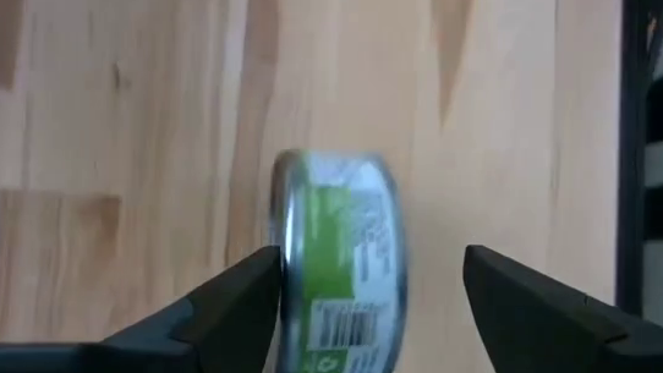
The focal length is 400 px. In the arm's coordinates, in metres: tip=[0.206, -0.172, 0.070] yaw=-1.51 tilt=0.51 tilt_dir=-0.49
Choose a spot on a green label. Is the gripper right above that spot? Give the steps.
Green label: at (341, 284)
Spot straight below the gripper: (377, 266)
Offset right in the picture ≈ -0.013 m
Offset up in the picture ≈ -0.003 m
Picture right, in the arm's axes = (cos(yaw), sin(yaw)) = (cos(-1.51), sin(-1.51)) = (0.061, -0.998)
Picture up, in the arm's axes = (-sin(yaw), cos(yaw)) = (0.998, 0.061)
Move = offset right × picture right + offset up × picture up = -0.013 × (0.061, -0.998) + (-0.003) × (0.998, 0.061) = (-0.004, 0.013) m
Goal = tip + move = (0.206, -0.172) + (-0.004, 0.013) = (0.202, -0.159) m
Distance to move = √((-0.004)² + 0.013²) = 0.014 m
Lined up (within 0.02 m)? 0.014 < 0.02, so yes
